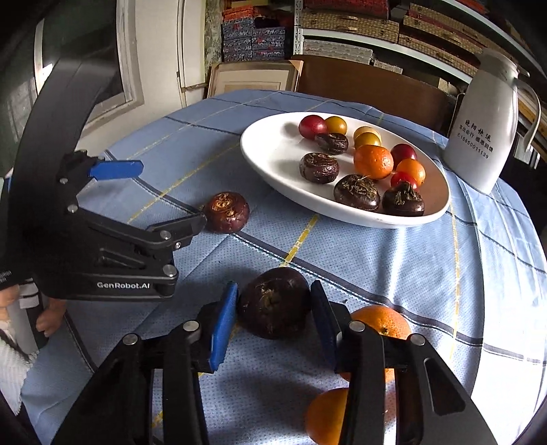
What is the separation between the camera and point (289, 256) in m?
0.160

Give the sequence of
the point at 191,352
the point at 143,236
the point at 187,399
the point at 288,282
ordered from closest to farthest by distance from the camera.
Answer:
the point at 187,399
the point at 191,352
the point at 143,236
the point at 288,282

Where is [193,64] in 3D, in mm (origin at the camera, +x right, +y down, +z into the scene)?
(-549, -1139, 999)

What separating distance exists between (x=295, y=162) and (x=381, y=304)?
0.179 meters

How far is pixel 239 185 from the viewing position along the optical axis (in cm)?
21.9

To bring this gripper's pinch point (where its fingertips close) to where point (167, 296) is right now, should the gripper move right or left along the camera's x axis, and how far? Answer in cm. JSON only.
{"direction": "left", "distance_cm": 5.8}

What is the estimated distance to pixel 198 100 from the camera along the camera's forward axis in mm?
1235

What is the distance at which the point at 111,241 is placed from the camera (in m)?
0.083

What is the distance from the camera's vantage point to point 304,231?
0.582 feet

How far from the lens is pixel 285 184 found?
0.153 m

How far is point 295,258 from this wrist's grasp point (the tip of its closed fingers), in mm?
37

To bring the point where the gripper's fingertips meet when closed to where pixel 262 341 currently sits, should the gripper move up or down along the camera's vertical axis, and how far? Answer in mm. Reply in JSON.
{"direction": "down", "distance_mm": 29}

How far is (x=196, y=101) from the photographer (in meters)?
1.225

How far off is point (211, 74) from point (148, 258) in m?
1.623

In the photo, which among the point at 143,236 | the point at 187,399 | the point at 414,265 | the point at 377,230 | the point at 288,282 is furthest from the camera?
the point at 377,230

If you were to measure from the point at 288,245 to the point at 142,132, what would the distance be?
0.415 metres

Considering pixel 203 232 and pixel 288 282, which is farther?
pixel 203 232

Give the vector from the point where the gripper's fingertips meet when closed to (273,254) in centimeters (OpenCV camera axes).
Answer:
(-0.2, -2.0, 3.2)

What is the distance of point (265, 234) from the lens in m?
0.174

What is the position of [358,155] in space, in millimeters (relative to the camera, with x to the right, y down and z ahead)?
(91, -85, 205)

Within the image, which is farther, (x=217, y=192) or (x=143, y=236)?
(x=217, y=192)

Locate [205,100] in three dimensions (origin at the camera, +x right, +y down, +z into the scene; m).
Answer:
(-0.195, -0.374, 0.485)

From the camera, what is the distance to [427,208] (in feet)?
0.554

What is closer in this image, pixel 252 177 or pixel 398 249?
pixel 398 249

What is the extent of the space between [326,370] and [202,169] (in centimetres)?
24.2

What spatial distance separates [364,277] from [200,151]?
26.4cm

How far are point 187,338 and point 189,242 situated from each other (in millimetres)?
83
